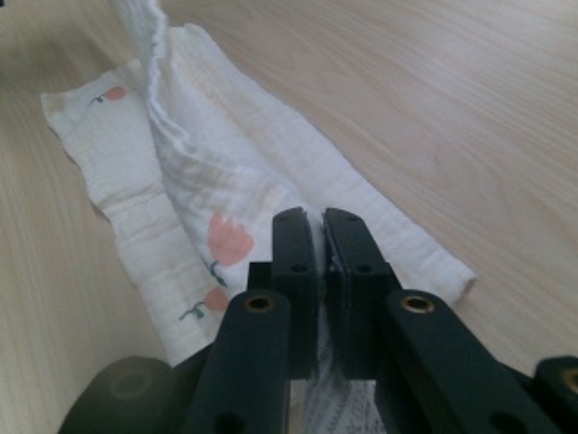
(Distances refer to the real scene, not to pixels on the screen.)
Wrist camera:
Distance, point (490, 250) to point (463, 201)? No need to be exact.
roughly 1 inch
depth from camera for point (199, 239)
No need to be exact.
roughly 7 inches
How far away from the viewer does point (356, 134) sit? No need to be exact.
roughly 9 inches
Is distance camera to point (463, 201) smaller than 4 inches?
nope
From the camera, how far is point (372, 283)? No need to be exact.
roughly 3 inches
